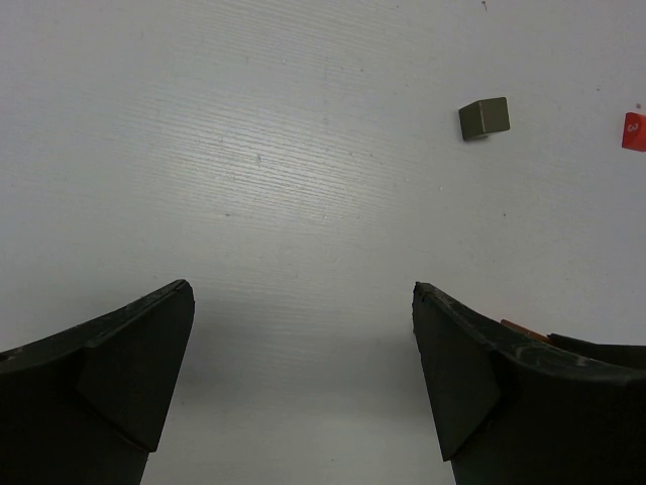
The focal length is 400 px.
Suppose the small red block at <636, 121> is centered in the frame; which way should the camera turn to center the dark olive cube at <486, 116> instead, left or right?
left
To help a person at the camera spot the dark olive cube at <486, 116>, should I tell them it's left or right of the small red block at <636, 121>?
left
